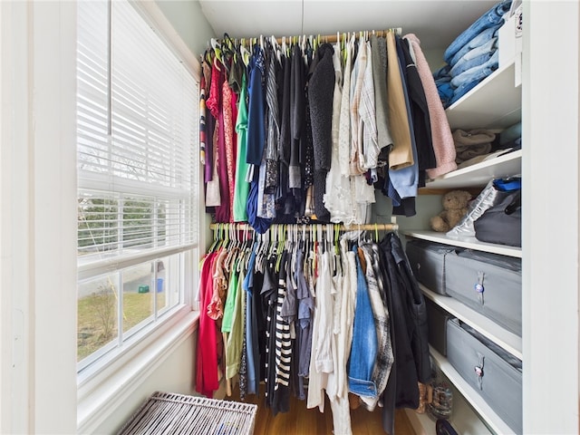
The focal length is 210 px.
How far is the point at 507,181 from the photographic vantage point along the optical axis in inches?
33.9

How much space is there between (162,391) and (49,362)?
70 cm

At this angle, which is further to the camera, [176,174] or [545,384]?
[176,174]

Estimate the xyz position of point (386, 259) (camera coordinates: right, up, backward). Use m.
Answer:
(0.53, -0.23, -1.17)

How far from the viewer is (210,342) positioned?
1.19 meters

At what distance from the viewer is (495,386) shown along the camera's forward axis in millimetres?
792

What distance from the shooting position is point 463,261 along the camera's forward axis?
3.10 ft

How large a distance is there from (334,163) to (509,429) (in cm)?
120

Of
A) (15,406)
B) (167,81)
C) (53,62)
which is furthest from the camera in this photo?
(167,81)

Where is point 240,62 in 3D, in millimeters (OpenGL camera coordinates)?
(-281, 879, -1207)

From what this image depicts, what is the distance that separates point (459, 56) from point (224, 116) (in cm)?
124

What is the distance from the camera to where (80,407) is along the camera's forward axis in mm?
635

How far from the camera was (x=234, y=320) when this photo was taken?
3.84ft

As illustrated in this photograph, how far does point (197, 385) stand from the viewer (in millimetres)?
1172

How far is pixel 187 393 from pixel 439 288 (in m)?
1.43

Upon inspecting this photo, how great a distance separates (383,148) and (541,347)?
850 mm

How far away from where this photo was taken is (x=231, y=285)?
121cm

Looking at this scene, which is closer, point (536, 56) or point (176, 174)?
point (536, 56)

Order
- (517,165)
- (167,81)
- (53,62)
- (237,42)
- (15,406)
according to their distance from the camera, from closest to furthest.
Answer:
1. (15,406)
2. (53,62)
3. (517,165)
4. (167,81)
5. (237,42)

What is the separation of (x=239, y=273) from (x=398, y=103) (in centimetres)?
119

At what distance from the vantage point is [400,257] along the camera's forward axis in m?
1.14

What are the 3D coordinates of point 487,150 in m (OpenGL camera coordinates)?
(1.07, 0.36, -1.15)
